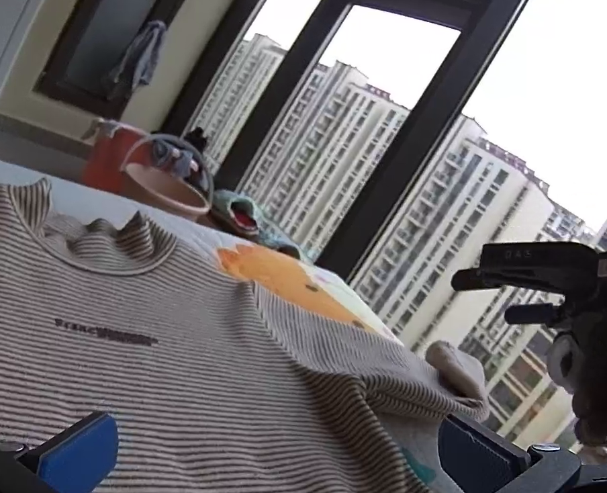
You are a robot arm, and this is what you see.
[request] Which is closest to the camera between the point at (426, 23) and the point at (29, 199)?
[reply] The point at (29, 199), by the look of it.
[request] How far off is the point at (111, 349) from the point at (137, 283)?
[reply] Around 2.9 inches, point to point.
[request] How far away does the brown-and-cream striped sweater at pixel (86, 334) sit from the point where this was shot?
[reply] 9.0 inches.
